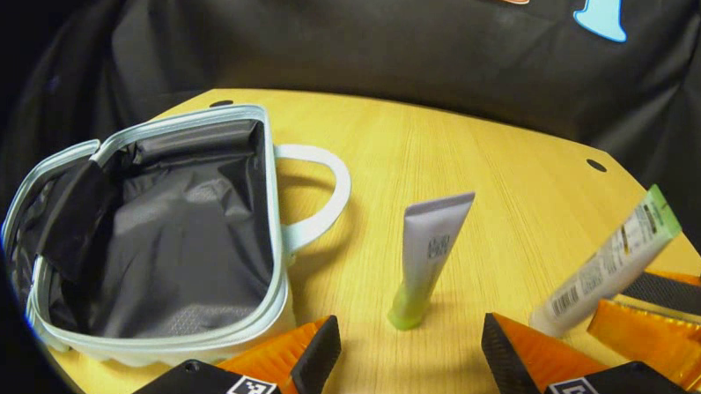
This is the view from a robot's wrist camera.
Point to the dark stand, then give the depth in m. not in frame
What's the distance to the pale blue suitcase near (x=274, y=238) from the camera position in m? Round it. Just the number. 0.17
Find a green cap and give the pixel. (x=408, y=311)
